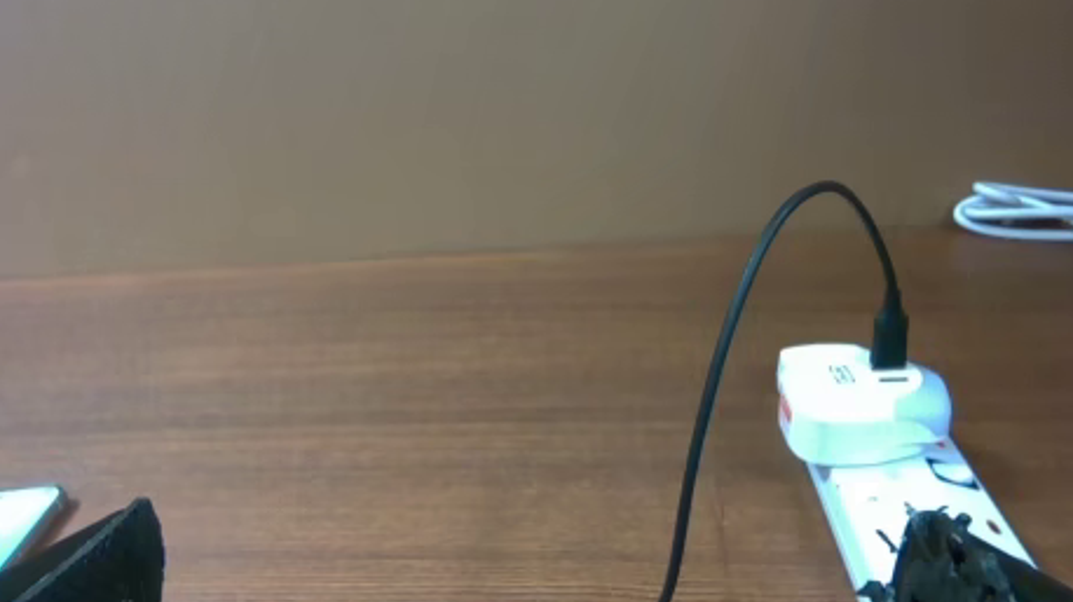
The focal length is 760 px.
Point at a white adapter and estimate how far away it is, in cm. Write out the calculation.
Position in the image: (868, 415)
Endpoints: (821, 494), (949, 436)
Apparent size = sqrt((949 - 821)^2 + (494 - 436)^2) = 141 px
Real size: about 6.2 cm
Distance from the camera = focal length * real size / apparent size = 760 * 6.2 / 141 = 33.4 cm
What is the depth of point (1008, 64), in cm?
56.1
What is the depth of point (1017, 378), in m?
0.415
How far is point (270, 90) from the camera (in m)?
0.586
